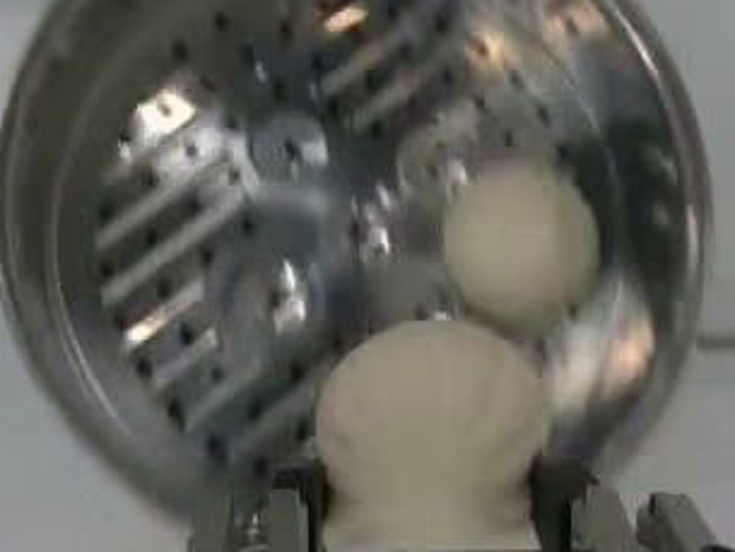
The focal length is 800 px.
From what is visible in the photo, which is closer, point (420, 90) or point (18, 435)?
point (420, 90)

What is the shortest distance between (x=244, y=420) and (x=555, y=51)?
0.237 metres

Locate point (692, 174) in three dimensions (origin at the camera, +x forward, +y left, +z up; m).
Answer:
(0.341, -0.142, 0.044)

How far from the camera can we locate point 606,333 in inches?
14.71

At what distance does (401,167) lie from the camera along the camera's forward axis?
0.397m

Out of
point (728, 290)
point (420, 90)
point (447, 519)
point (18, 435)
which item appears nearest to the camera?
point (447, 519)

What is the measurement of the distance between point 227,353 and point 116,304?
0.055 metres

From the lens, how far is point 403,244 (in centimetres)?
39.1

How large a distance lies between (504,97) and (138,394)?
0.758ft

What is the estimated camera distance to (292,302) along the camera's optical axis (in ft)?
1.250

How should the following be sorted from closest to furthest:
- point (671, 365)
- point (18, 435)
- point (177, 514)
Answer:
point (177, 514)
point (671, 365)
point (18, 435)

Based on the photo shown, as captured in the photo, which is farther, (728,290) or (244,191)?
(728,290)

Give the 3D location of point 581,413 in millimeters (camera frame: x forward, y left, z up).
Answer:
(361, -99, -63)

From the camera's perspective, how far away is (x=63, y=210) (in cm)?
37.3

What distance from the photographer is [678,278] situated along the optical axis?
0.341 m

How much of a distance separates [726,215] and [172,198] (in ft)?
1.335

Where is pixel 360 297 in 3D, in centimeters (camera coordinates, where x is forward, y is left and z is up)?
(38.5, 0.3, -1.1)

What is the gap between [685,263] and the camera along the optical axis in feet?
1.111

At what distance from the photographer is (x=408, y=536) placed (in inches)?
8.37

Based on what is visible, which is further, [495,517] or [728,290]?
[728,290]

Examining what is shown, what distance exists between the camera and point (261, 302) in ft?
1.245

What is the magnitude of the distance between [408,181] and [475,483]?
0.205 m

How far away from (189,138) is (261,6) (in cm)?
7.9
